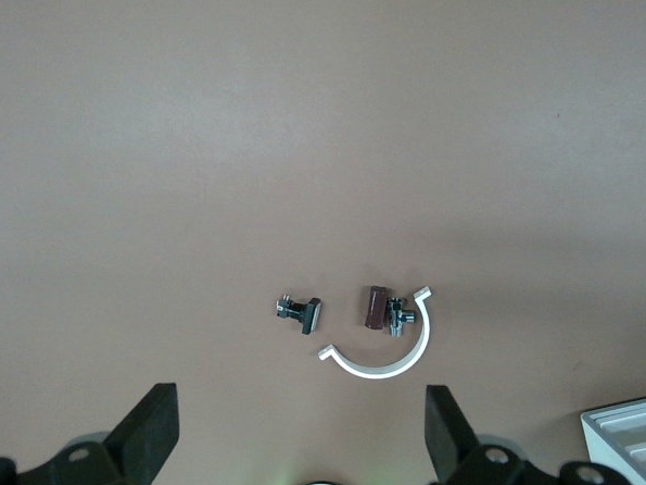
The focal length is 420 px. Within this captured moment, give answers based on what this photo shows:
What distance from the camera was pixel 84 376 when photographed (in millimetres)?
700

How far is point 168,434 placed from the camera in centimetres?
14.2

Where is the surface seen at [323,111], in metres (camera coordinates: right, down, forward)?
(0.000, -0.187, 0.605)

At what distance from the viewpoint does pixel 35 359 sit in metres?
0.699

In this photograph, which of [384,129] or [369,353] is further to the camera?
[369,353]

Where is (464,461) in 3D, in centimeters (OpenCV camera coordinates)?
(3.6, 5.6, 10.6)

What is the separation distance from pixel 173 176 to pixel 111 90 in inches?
5.91

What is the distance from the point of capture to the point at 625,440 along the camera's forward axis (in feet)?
2.037

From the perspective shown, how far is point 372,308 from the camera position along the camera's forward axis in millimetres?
630

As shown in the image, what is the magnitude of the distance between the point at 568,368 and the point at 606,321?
0.092 metres

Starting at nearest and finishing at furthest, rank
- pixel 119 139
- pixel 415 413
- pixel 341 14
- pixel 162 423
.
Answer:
pixel 162 423 → pixel 341 14 → pixel 119 139 → pixel 415 413

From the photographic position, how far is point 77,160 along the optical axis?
2.092 ft

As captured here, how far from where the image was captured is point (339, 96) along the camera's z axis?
60.0 centimetres

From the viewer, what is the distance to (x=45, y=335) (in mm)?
690

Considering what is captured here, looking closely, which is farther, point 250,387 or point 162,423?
point 250,387

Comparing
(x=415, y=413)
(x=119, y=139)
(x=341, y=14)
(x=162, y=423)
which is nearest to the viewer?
(x=162, y=423)

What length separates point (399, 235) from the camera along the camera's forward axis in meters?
0.629

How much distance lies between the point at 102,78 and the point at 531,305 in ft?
2.369

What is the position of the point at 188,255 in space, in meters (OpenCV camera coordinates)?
(-0.208, 0.019, 0.653)

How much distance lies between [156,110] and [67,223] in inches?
8.97

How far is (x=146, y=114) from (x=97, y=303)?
1.015ft

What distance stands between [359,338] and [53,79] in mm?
598

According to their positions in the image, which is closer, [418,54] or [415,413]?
[418,54]
